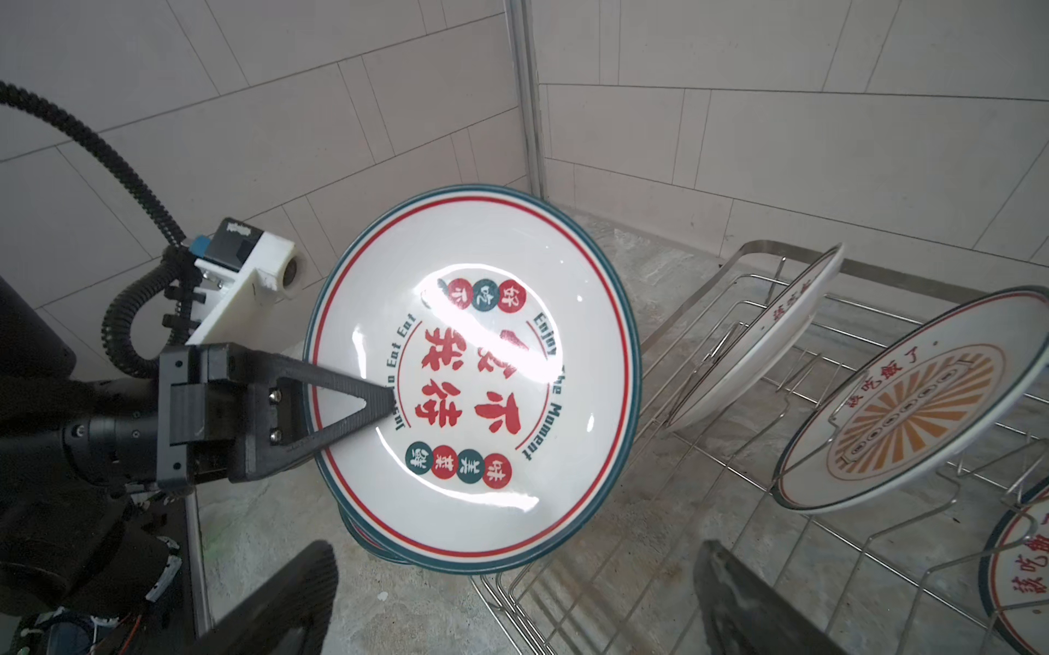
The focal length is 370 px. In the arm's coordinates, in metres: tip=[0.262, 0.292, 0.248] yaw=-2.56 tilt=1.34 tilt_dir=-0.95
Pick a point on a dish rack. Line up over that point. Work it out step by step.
Dish rack: at (876, 565)
Going straight down, the gripper lands: below the image
Error right in the image ≈ 0.239 m
Error up in the image ≈ 0.069 m
Image right, in the arm's axes = (cos(yaw), sin(yaw)) = (cos(-2.56), sin(-2.56)) = (-0.836, -0.549)
Image up, in the arm's axes = (-sin(yaw), cos(yaw)) = (0.549, -0.836)
Move = error right × image right + error up × image up = 0.239 × (-0.836, -0.549) + 0.069 × (0.549, -0.836) = (-0.162, -0.189) m
New position = tip + move = (0.262, 0.292) + (-0.162, -0.189) = (0.100, 0.103) m
Length of the move = √((-0.162)² + (-0.189)²) = 0.249 m
Lined up before the move (within 0.02 m)? 0.249 ≥ 0.02, so no
